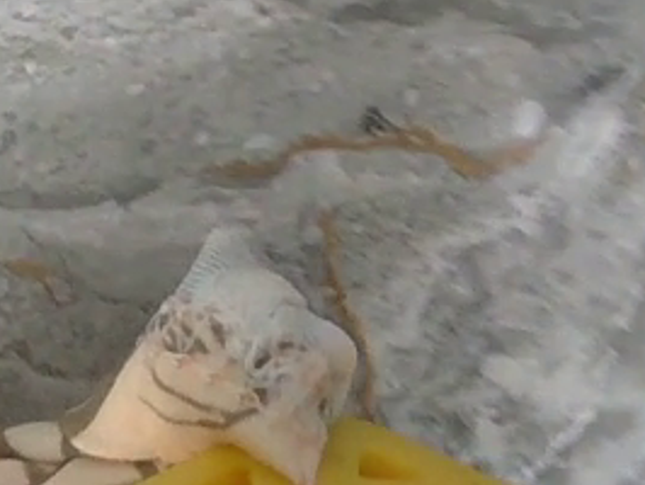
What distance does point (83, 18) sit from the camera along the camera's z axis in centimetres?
12.5

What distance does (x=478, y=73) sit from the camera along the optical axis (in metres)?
0.128

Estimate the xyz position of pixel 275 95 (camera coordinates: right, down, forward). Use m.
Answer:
(-0.007, -0.020, 0.128)

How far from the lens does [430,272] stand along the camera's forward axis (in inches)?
5.36

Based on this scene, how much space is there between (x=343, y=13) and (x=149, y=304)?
49 mm

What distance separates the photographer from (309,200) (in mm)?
133

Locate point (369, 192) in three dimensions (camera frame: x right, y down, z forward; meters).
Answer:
(0.007, -0.007, 0.133)

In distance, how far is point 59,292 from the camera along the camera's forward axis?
136 mm

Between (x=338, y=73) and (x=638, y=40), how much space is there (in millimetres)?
41

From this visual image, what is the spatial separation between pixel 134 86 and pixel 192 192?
0.055 ft

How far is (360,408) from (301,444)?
5.4 cm

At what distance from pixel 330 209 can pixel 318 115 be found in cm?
1.3

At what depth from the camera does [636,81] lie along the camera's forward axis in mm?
129

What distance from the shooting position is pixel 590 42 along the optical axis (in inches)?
5.01

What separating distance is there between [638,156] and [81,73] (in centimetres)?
7.8

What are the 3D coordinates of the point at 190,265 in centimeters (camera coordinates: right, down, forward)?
(-1.9, 0.3, 13.4)

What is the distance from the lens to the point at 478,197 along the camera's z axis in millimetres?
133

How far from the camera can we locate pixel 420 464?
0.279ft
